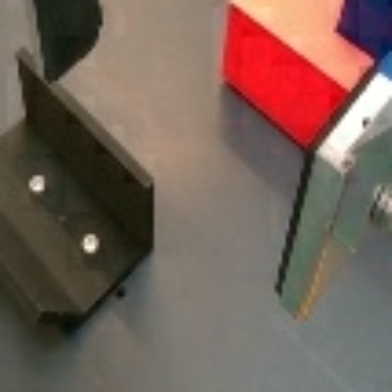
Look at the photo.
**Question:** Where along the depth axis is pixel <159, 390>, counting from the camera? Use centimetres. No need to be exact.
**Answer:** 31 cm

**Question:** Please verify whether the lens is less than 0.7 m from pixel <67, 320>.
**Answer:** yes

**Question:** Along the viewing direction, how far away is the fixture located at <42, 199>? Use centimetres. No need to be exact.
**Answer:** 36 cm

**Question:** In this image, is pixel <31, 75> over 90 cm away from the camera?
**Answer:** no

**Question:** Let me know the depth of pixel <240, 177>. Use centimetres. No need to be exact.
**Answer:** 39 cm

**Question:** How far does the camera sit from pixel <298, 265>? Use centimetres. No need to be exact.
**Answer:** 14 cm

